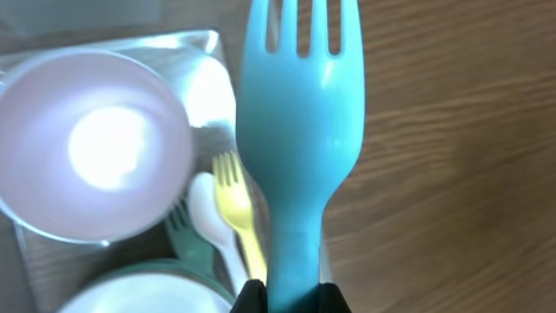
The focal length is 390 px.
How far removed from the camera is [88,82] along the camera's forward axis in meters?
0.151

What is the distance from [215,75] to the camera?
0.287 meters

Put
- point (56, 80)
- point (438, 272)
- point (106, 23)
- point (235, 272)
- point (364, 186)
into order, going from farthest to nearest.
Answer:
point (438, 272) → point (364, 186) → point (235, 272) → point (106, 23) → point (56, 80)

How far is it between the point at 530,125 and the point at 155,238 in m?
0.358

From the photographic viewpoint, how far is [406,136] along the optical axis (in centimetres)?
33.0

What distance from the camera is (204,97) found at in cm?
28.5

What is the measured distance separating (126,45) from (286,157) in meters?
0.223

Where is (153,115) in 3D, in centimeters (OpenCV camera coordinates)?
(-5.0, -1.6, 15.8)

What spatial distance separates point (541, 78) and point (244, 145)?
1.280 feet

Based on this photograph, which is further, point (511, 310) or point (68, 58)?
point (511, 310)

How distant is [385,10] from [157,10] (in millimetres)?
189

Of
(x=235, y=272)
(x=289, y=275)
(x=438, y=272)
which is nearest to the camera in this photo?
(x=289, y=275)

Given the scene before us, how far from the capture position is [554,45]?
0.371 m

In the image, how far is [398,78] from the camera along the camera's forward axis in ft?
1.072

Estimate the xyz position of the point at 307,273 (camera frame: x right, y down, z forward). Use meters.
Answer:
(0.007, 0.027, 0.088)

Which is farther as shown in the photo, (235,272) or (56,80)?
(235,272)

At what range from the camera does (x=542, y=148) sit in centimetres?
36.9

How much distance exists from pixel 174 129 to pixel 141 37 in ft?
0.467

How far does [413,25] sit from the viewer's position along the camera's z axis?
1.081 feet

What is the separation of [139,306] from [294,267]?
19.2cm

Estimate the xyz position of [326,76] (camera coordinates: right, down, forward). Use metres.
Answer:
(0.011, -0.018, 0.088)

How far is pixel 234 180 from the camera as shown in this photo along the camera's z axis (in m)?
0.279

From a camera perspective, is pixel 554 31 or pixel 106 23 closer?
pixel 106 23
